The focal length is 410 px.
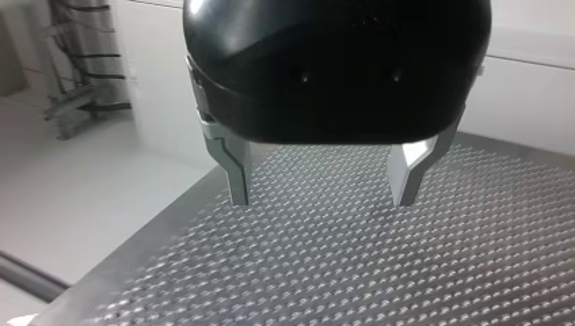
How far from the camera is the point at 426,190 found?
2.066ft

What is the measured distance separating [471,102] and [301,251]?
2.979 feet

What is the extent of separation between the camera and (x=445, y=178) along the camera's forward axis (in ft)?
2.168

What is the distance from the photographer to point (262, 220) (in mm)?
557

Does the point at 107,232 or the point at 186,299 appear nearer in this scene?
the point at 186,299

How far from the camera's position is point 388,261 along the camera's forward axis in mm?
501

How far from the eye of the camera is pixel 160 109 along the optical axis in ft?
5.835

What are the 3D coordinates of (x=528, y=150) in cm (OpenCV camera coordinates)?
(42.6, -4.6, 74.7)

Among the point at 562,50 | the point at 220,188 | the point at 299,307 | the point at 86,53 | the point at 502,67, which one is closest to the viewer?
the point at 299,307

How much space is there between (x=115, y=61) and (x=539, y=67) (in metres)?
2.010

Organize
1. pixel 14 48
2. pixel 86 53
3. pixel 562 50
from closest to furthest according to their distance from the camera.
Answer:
pixel 562 50 → pixel 86 53 → pixel 14 48

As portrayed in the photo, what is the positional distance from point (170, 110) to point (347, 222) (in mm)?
1370

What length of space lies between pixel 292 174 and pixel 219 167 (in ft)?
0.388

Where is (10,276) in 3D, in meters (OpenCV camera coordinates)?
(-0.344, 0.123, 0.503)

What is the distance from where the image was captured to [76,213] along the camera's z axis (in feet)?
5.608

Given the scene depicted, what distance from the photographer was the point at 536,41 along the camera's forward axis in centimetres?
105.9

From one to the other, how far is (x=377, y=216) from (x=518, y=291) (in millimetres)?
188

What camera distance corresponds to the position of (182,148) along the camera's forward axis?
1.831 meters

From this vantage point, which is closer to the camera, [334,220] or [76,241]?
[334,220]

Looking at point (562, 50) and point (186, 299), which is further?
point (562, 50)

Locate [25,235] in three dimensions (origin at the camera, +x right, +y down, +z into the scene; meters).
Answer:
(-1.032, 0.231, 1.597)

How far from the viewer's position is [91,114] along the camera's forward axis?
240.4 centimetres

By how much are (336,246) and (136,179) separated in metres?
1.603
